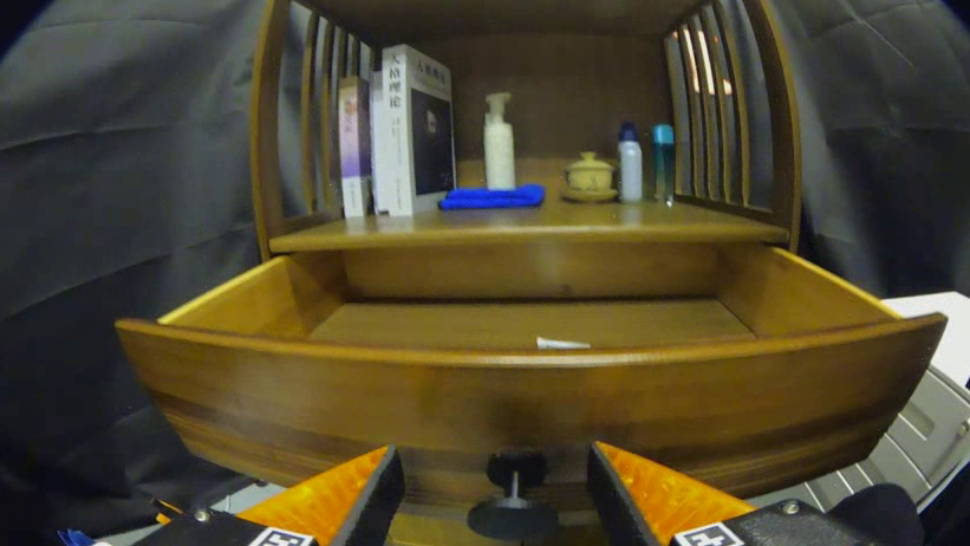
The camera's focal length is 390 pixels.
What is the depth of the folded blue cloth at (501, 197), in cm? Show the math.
Physical size ≈ 14.6 cm
Edges: (439, 201), (544, 195)
Size in the image = √((544 - 439)² + (201 - 195)²) = 105 px
Distance = focal length · physical size / size in the image = 390 · 14.6 / 105 = 54.2 cm
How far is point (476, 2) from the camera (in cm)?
41.8
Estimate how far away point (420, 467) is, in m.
0.170
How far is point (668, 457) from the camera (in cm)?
15.4
